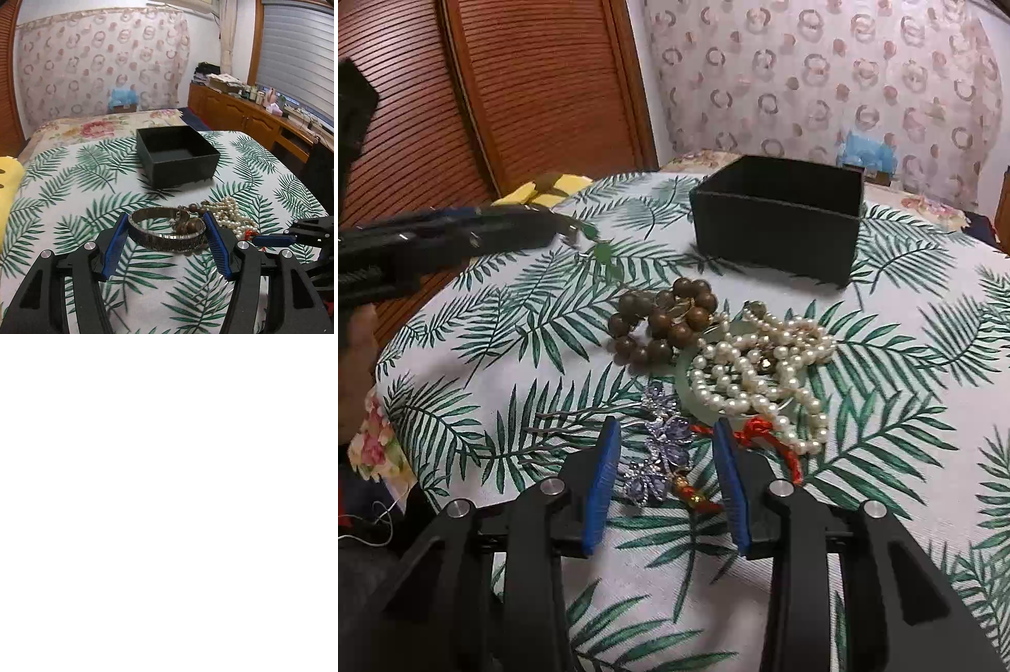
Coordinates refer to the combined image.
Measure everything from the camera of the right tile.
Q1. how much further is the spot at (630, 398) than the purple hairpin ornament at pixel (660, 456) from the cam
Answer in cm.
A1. 3.4 cm.

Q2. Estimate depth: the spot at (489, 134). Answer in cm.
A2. 66.9 cm.

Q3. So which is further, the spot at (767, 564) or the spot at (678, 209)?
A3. The spot at (678, 209).

